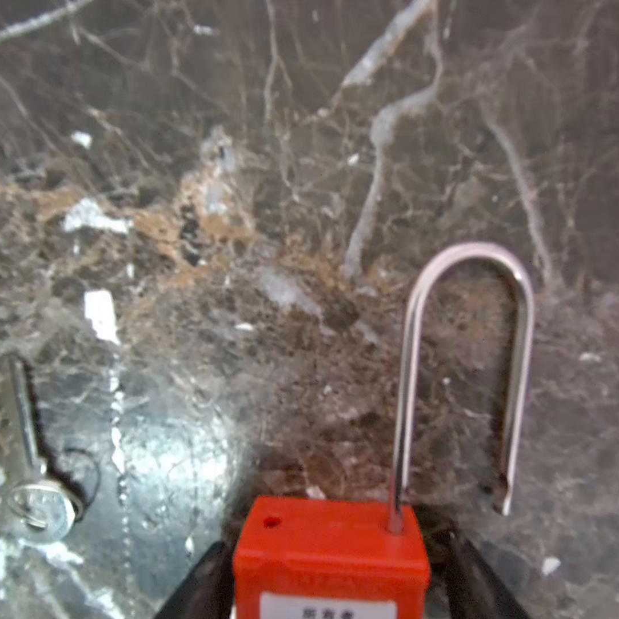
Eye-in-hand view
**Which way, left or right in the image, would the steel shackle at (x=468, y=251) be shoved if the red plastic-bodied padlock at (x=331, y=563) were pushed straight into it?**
Right.

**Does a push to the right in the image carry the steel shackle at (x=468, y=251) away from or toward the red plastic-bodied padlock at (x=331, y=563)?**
Away from.

